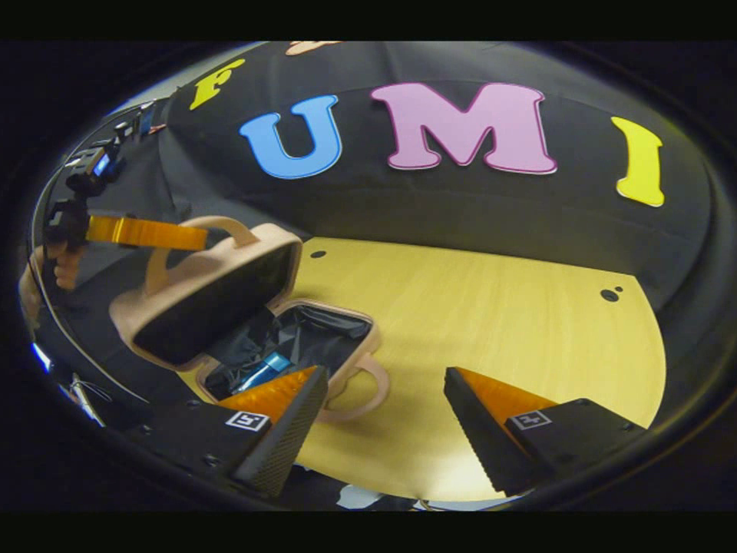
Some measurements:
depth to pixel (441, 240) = 0.636m
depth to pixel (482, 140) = 0.359m
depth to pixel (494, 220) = 0.509m
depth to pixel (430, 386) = 0.313m
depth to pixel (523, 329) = 0.369m
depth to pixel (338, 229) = 0.766m
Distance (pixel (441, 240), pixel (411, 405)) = 0.503m
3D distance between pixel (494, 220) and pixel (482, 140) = 0.245m
